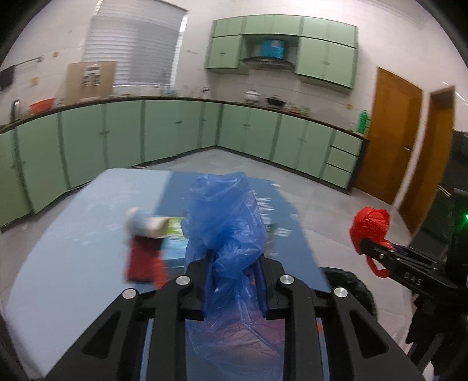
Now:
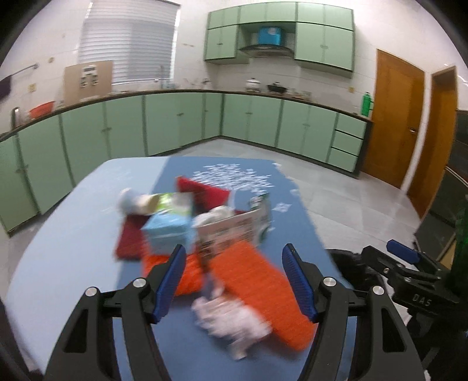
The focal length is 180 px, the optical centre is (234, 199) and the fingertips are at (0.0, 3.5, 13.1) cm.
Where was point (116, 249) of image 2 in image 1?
[125, 270]
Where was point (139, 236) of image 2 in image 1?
[149, 259]
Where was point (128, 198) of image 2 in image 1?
[137, 219]
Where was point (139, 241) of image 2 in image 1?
[149, 264]
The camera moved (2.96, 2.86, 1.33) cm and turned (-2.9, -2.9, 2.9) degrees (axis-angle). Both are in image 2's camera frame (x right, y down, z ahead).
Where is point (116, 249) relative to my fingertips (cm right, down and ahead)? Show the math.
Match in image 1: (125, 270)
Lens distortion: too large to triangulate
Depth by eye ≈ 20.6 cm
Right of the camera ≈ -16.6 cm
Down from the camera ≈ 7.0 cm
From the fingertips = (right, down, depth) - fingertips = (-16.6, 7.0, 20.6) - (0.0, 3.5, 13.1) = (-16.6, 3.5, 7.5) cm
Between the fingers? no
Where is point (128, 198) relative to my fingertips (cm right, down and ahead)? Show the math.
Match in image 1: (137, 219)
Lens distortion: too large to triangulate
Depth by eye ≈ 25.1 cm
Right of the camera ≈ -16.9 cm
Down from the camera ≈ -0.2 cm
From the fingertips = (right, down, depth) - fingertips = (-16.9, -0.2, 25.1) - (0.0, 3.5, 13.1) = (-16.9, -3.7, 12.0) cm
Between the fingers? no
